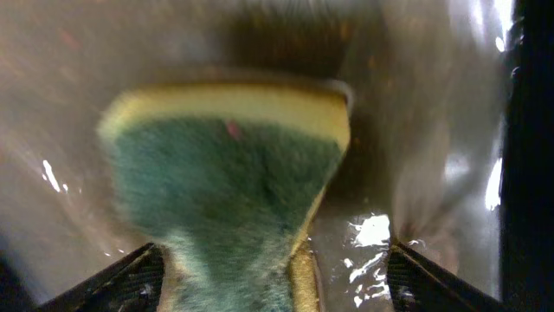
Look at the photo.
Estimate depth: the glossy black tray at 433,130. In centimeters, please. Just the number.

8.0

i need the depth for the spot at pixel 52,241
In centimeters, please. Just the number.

9.8

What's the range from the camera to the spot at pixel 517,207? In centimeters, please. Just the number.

8.6

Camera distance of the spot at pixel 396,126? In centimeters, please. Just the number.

8.0

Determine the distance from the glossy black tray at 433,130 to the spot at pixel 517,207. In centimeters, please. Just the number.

3.8

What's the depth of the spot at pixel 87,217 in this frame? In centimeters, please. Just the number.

9.4

